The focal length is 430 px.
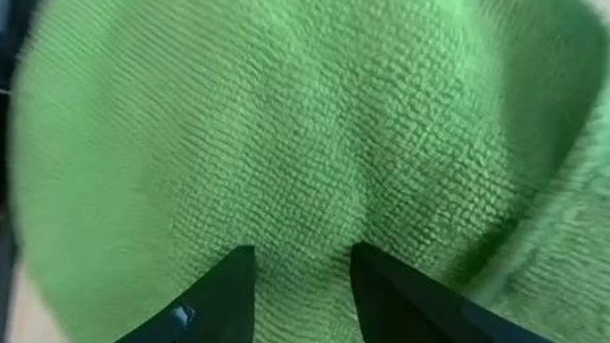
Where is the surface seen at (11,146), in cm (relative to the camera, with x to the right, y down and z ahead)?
(-8.9, -0.8, 12.5)

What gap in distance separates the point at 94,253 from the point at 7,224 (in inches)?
2.07

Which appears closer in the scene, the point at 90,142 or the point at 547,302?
the point at 547,302

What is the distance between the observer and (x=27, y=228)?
12.1cm

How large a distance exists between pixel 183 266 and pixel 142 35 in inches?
2.40

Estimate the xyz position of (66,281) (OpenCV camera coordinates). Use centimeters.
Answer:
(-6.8, 3.1, 11.7)

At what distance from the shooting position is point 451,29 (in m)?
0.097

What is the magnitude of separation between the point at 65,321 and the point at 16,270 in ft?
0.159

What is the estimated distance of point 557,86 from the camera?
0.095 m

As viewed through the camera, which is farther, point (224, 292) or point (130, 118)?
point (130, 118)

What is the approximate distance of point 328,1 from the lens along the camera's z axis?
10.0 centimetres

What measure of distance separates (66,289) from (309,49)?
0.094 metres

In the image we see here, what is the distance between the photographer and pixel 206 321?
0.064m

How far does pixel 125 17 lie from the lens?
4.49 inches

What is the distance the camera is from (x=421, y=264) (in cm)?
9.9

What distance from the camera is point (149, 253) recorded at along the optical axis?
4.31 inches

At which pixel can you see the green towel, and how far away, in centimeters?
(303,131), 10.0 centimeters
